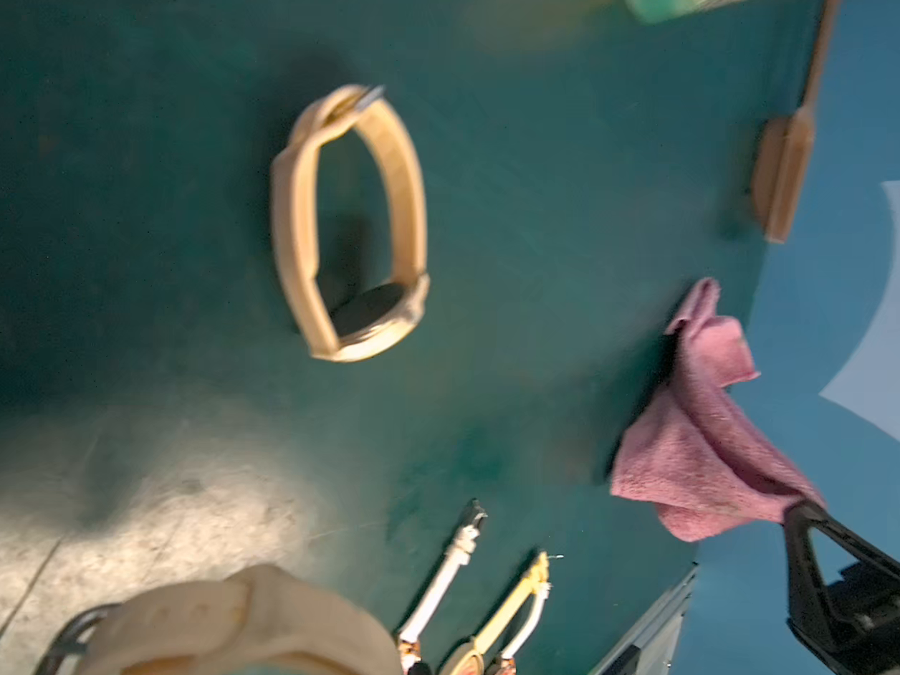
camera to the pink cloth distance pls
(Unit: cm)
Maybe 33.3 cm.
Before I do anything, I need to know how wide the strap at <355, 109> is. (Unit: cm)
roughly 4.6 cm
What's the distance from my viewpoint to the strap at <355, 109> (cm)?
The camera is 12.9 cm from the strap at <355, 109>.
